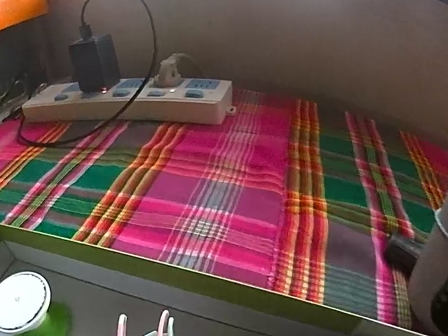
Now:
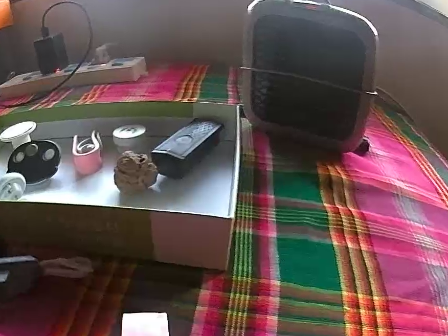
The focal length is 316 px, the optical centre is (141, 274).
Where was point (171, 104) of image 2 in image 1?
[323, 311]
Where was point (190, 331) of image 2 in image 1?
out of view
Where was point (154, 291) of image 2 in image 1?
out of view
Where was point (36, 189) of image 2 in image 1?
out of view
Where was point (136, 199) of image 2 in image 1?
out of view
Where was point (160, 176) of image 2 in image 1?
out of view
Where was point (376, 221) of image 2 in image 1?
out of view
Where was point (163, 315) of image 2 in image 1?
out of view
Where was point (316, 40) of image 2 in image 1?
out of view
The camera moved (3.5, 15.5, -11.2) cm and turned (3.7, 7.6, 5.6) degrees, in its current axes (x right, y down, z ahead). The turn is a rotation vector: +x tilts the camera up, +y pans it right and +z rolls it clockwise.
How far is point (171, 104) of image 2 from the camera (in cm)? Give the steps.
Match in image 1: (323, 311)
Lens distortion: too large to triangulate
Estimated depth ≈ 23.1 cm
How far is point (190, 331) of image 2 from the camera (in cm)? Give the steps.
Match in image 1: out of view, so can't triangulate
Estimated depth ≈ 14.0 cm
